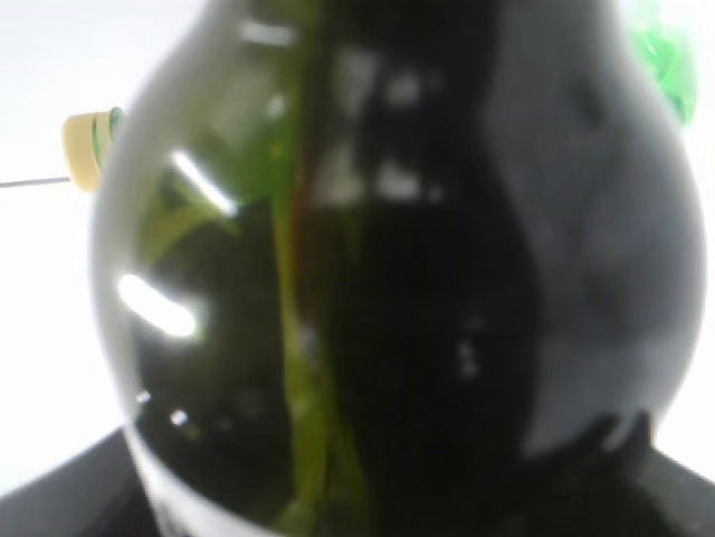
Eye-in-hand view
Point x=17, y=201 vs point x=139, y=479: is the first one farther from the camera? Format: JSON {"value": true}
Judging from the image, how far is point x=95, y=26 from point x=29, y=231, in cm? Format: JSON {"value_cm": 13.0}
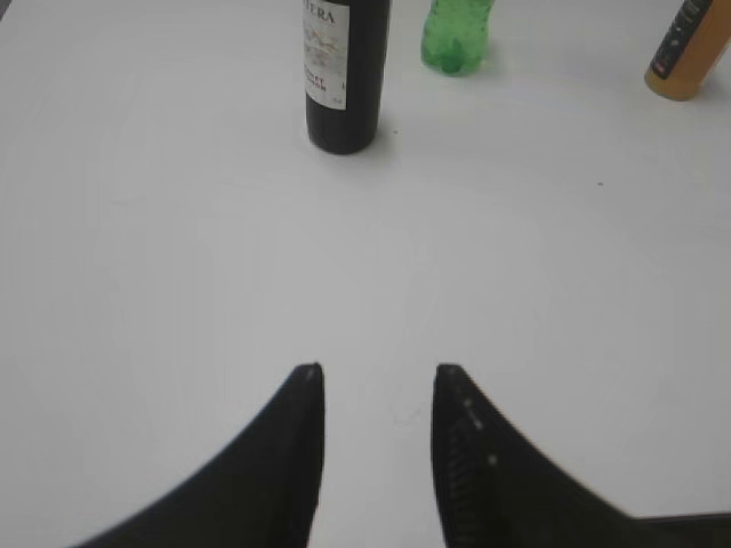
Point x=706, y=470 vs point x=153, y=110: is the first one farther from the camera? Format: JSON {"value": false}
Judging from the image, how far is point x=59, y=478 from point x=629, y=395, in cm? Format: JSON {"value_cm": 32.5}
